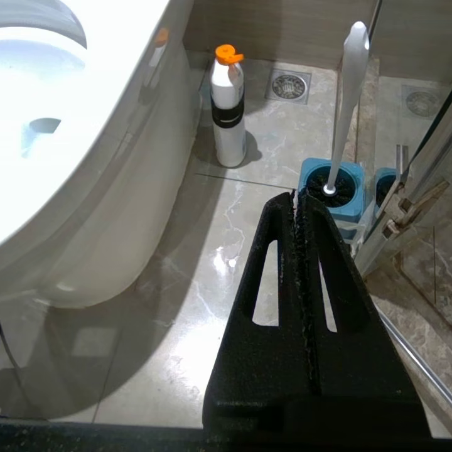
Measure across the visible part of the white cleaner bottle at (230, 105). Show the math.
Physical size ~ 5.5 cm
Opposite edges: (211, 106), (243, 105)
Apparent size = sqrt((243 - 211)**2 + (106 - 105)**2) = 32 px
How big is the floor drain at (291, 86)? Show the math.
Physical size ~ 9.6 cm
Opposite edges: (268, 83), (308, 89)
Apparent size = sqrt((308 - 268)**2 + (89 - 83)**2) = 40 px
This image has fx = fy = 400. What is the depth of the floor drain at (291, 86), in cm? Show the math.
Depth = focal length * physical size / apparent size = 400 * 9.6 / 40 = 96.0 cm
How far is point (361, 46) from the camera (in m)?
0.403
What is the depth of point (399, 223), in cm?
47.5
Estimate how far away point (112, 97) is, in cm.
41.0
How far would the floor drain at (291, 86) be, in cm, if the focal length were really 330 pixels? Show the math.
Depth = focal length * physical size / apparent size = 330 * 9.6 / 40 = 79.2 cm
